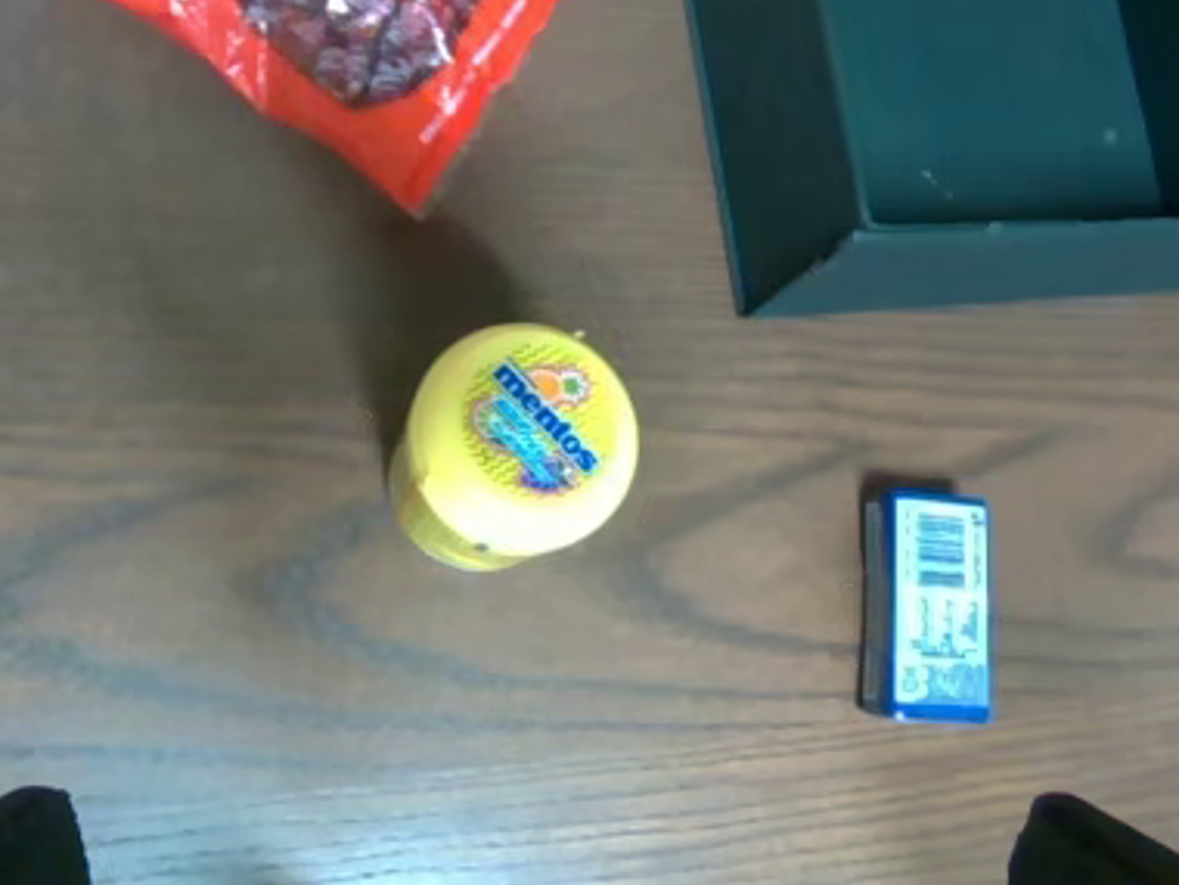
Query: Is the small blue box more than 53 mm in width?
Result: no
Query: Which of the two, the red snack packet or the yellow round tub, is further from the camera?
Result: the red snack packet
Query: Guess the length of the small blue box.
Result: roughly 80 mm
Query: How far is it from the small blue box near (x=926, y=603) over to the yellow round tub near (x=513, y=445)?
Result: roughly 173 mm
